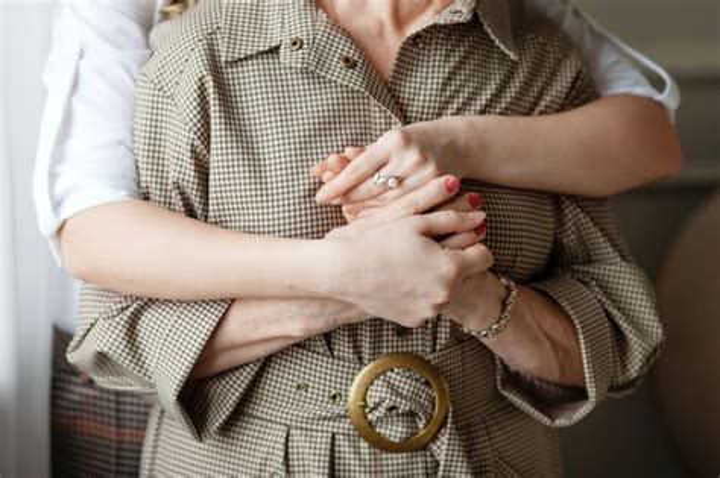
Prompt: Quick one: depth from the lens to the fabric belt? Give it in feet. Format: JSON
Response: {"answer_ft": 5}

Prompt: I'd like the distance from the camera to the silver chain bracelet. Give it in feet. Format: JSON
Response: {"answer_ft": 5}

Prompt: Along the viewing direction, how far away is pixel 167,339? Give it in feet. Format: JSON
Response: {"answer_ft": 5}

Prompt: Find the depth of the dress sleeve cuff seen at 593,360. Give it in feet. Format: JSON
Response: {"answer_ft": 5}

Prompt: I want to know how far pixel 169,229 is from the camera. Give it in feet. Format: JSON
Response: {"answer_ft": 5}

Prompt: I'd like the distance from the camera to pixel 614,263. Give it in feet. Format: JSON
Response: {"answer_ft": 5}

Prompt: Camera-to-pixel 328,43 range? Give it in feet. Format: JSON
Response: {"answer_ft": 5}

